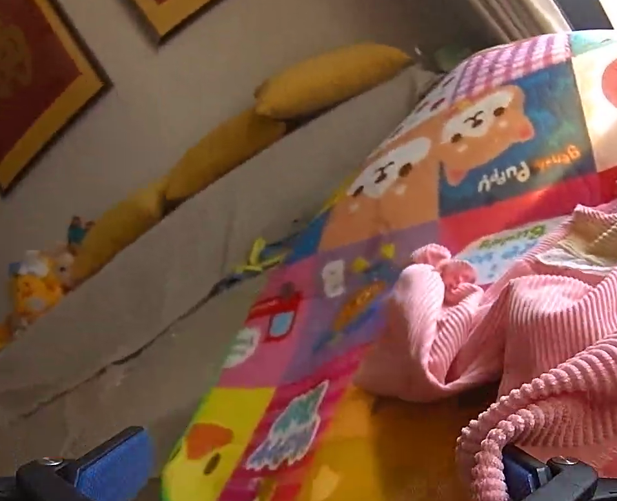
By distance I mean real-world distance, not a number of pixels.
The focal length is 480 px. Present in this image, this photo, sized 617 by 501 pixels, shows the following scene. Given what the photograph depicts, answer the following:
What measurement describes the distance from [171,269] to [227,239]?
21.3cm

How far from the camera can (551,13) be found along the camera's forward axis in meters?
0.84

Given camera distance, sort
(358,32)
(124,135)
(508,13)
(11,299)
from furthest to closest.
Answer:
(11,299), (124,135), (358,32), (508,13)

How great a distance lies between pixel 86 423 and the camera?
1147mm

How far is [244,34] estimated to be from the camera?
4.375 feet

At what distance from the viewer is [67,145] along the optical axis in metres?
1.57

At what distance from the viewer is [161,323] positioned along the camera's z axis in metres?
1.44

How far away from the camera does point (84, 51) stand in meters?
1.43

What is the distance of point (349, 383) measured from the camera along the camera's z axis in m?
0.39

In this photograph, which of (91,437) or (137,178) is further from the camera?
(137,178)

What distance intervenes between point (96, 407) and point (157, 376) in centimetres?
25.7

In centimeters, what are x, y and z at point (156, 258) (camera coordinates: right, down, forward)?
(-46.6, 1.8, 143.4)

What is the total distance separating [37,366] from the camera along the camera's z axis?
1.65m

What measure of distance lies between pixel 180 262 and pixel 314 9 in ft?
2.78

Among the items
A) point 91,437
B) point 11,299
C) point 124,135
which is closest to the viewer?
point 91,437

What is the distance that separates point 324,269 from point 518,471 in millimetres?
544

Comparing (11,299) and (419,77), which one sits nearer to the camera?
(419,77)

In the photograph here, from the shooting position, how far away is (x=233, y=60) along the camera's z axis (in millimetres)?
1368

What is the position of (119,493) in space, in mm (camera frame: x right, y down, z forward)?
(-49, 60, 104)

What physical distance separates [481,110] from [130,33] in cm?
126.8

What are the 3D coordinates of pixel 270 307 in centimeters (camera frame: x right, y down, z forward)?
(-5.5, 8.2, 69.7)

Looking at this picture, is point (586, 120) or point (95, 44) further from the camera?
point (95, 44)

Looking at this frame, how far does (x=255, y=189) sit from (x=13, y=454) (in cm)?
117.1
